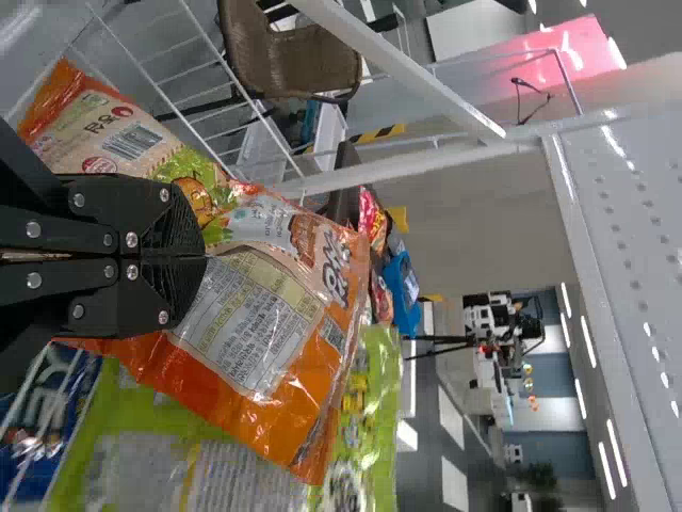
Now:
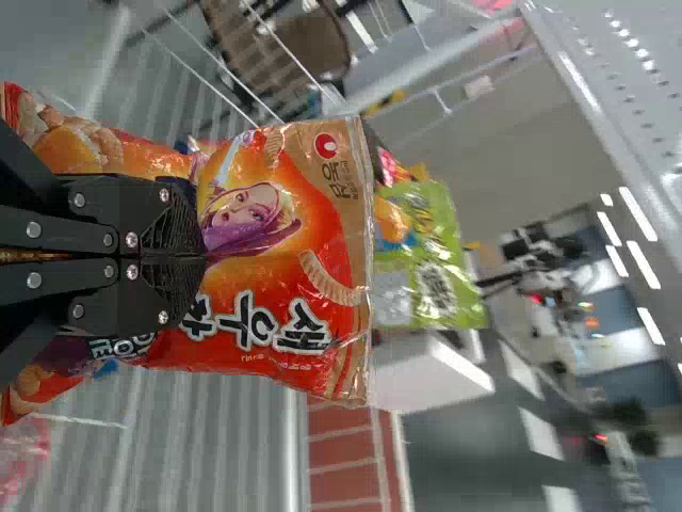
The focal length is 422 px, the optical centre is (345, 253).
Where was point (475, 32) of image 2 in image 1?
[484, 148]
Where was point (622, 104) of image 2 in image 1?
[642, 331]
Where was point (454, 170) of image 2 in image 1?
[434, 220]
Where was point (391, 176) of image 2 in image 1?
[366, 220]
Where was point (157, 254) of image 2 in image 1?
on the gripper
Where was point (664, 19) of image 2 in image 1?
out of view
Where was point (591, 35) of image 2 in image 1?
[620, 214]
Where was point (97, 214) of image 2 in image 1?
on the gripper
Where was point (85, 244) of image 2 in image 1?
on the gripper
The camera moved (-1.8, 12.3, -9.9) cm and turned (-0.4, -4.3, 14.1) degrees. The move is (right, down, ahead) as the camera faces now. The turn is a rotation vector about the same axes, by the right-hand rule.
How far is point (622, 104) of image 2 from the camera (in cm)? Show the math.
In image 1: (642, 331)
Lens distortion: small
Corrected for the turn = (642, 331) rotated by (0.4, 4.3, -14.1) degrees = (702, 249)
Parallax in y = 249 - 104 = 145 px
Pixels from centre = 249 - 253 = -4 px
Depth = (focal length * move down - pixels from centre * move ahead) / parallax = (422 * 12.3 - (-4) * (-9.9)) / 145 = (5190.6 - 39.6) / 145 = 5151 / 145 = 35.5 cm
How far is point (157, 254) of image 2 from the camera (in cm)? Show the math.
In image 1: it moves with the camera, so can't triangulate
Depth ~ 13.4 cm
